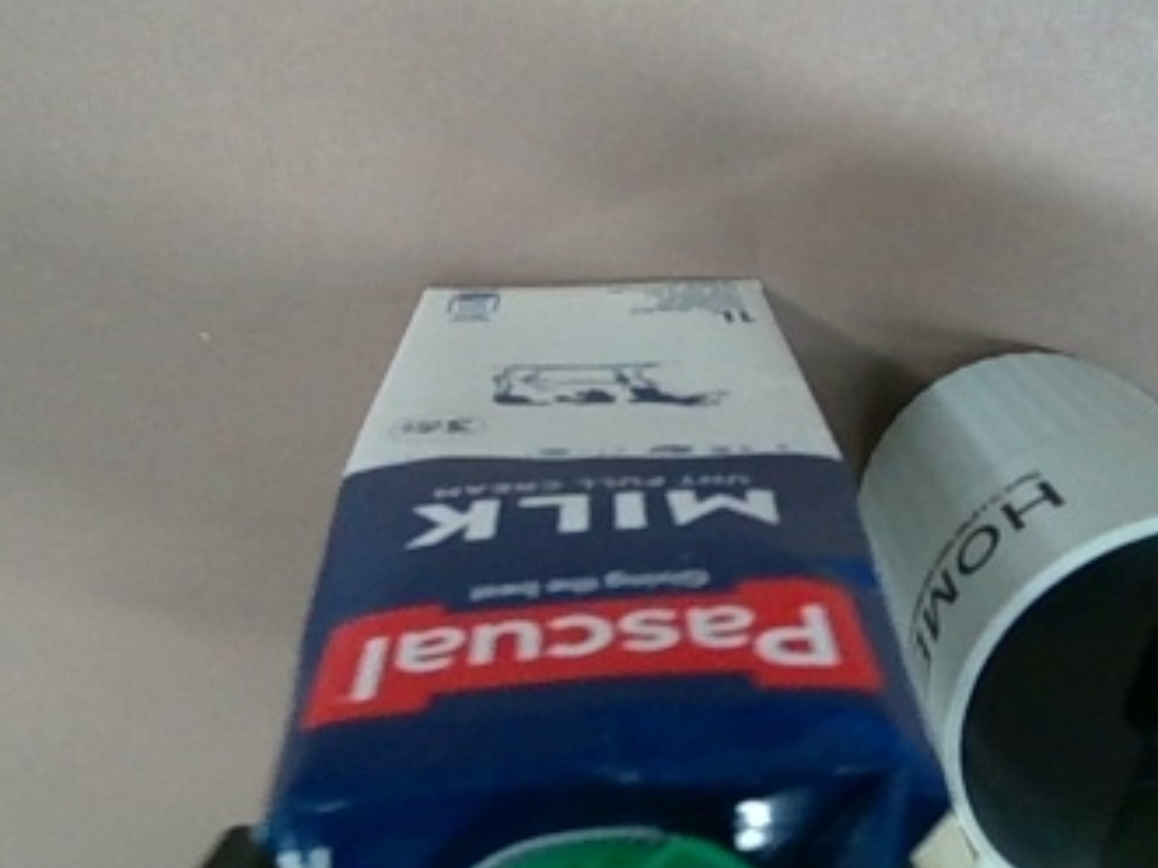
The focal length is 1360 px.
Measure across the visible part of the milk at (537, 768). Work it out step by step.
Actual size ≈ 6.0 cm
Opposite edges: (278, 768), (932, 768)
Apparent size = 932 - 278 = 654 px
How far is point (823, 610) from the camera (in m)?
0.146
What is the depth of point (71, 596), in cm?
31.4
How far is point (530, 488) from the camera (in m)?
0.179
